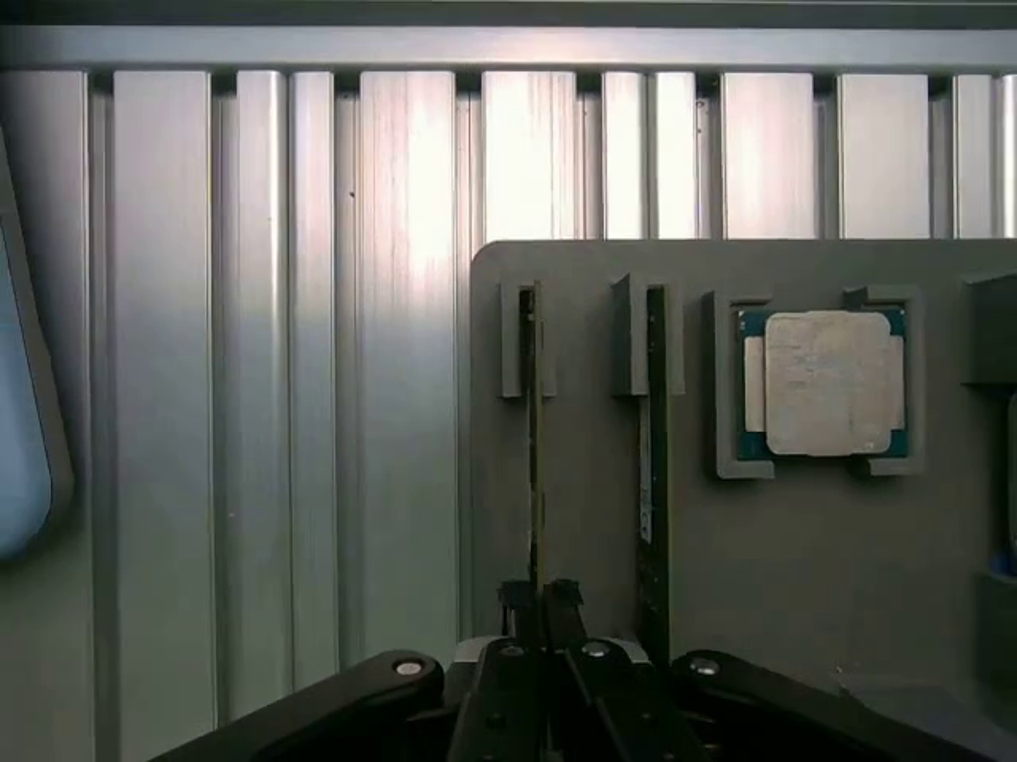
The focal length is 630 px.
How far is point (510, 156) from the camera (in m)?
0.206
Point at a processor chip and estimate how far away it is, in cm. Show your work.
Location: (827, 383)
Opposite edges: (833, 311), (833, 456)
Size in pixels = 456 - 311 = 145 px
Physical size ~ 4.3 cm
Distance from the camera = focal length * physical size / size in pixels = 630 * 4.3 / 145 = 18.7 cm
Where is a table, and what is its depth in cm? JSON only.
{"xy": [320, 413], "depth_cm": 20.3}
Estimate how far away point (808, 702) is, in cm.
8.9
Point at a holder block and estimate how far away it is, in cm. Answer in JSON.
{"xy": [795, 573], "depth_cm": 19.8}
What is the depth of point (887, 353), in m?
0.186
